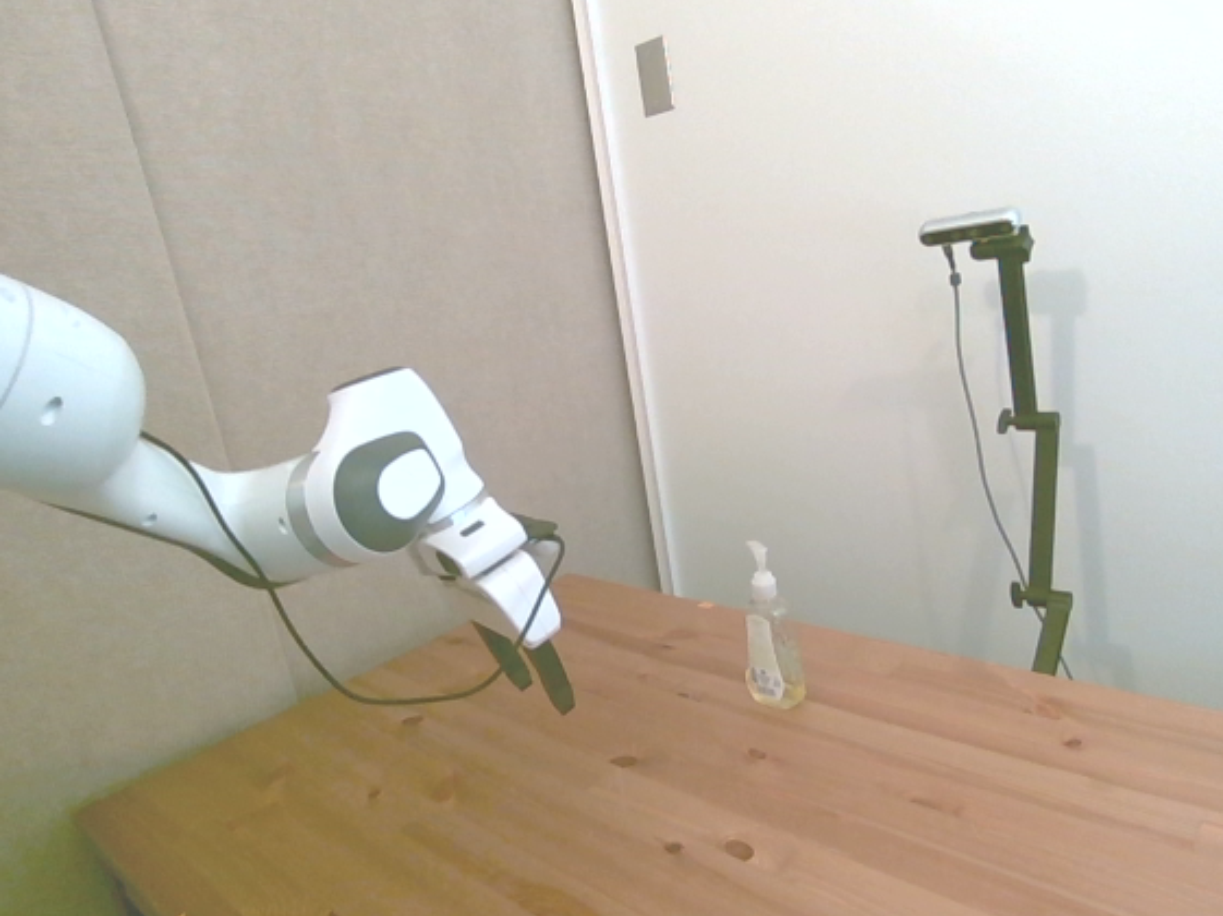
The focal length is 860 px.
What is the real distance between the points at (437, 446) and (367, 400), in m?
0.07
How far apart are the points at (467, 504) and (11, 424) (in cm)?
34.4
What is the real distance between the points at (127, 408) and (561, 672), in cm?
42.4
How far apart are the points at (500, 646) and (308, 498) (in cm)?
28.4
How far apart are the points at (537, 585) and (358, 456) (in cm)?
18.0
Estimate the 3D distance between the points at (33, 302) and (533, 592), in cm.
39.2
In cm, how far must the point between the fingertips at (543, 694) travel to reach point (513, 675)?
4.4
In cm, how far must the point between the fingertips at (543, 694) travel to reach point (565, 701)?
4.9
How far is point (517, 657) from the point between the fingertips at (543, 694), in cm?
5.0
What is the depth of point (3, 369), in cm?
43.4
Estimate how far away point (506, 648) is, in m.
0.86
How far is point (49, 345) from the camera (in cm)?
45.4
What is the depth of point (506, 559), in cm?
73.0
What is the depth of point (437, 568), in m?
0.75
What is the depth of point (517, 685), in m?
0.87
